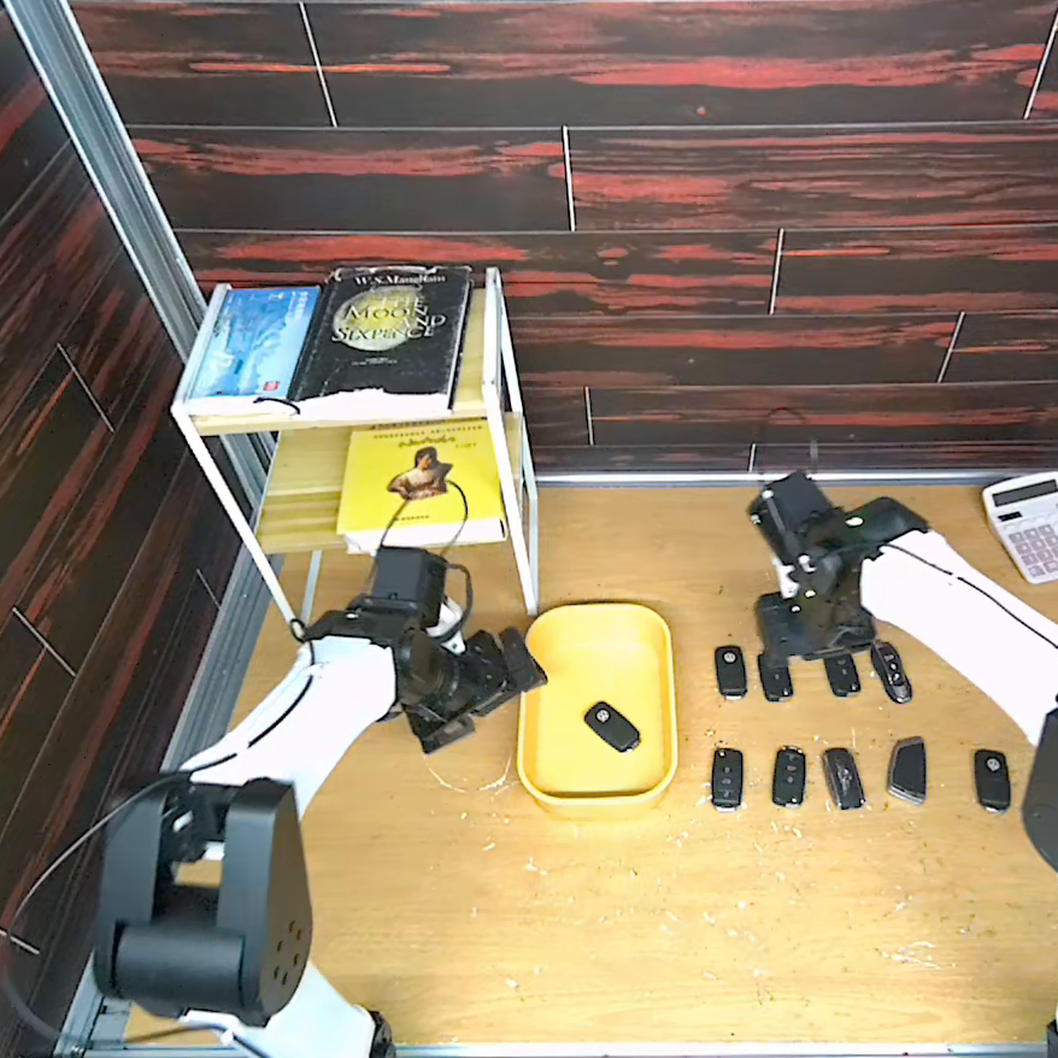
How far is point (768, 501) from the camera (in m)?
0.755
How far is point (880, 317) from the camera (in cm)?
104.7
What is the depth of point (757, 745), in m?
0.979
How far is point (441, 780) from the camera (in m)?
0.956
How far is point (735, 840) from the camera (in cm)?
91.2
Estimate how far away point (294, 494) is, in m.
1.032
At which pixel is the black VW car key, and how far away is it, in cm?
(610, 723), 98.4 cm
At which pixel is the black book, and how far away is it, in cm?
(372, 329), 88.0 cm
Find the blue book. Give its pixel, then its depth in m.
(258, 347), 0.870 m
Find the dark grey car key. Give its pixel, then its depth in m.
(906, 758), 0.960 m
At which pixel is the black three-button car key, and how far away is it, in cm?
(792, 765), 95.1 cm
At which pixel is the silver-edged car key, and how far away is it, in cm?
(845, 787), 93.1 cm
